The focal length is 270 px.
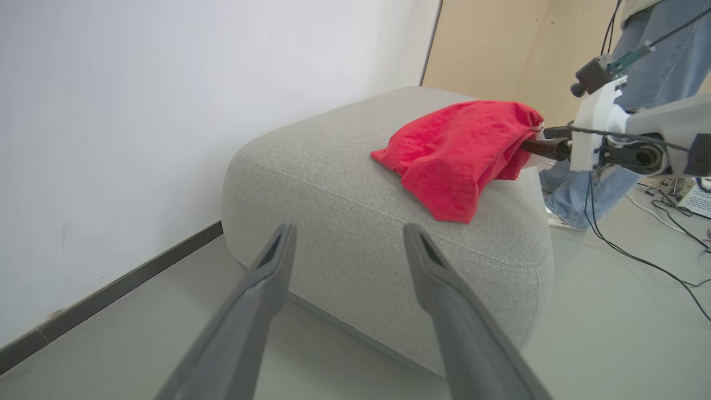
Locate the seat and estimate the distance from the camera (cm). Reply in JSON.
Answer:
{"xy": [334, 195], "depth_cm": 40.7}

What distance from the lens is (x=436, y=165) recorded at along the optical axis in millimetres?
352

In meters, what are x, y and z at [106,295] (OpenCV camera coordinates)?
(-0.540, 0.181, 0.557)

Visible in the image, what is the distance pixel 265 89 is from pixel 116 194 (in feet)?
1.43

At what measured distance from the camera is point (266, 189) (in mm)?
448

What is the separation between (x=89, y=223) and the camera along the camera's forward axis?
489 millimetres

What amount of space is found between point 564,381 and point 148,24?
43.20 inches

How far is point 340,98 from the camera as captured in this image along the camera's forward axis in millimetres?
1071

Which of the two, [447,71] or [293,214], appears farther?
[447,71]

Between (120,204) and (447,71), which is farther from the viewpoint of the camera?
(447,71)

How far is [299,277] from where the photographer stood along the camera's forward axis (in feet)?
1.57

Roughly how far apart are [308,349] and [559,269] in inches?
33.31

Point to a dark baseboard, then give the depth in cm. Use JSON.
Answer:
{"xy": [128, 283], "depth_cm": 59.3}

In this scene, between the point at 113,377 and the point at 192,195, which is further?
the point at 192,195

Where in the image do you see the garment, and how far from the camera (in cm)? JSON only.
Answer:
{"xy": [461, 149], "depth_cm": 35.4}

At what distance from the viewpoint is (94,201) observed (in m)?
0.48

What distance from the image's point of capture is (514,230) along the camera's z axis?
368mm

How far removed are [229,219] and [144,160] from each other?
0.22 metres

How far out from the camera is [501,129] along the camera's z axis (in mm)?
361

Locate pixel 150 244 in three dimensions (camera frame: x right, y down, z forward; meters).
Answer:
(-0.480, 0.077, 0.616)
